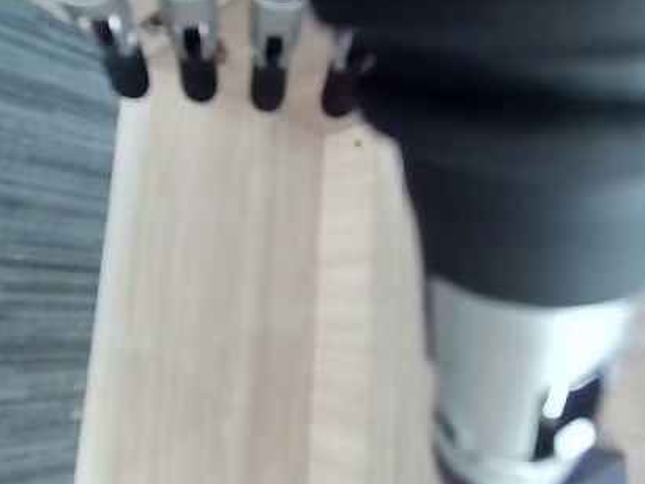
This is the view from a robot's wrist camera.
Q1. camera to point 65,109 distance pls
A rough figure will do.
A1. 56 cm.

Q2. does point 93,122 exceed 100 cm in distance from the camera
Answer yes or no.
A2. No.

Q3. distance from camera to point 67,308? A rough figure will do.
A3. 57 cm.

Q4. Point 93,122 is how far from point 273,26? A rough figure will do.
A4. 56 cm.

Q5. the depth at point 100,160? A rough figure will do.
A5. 60 cm.

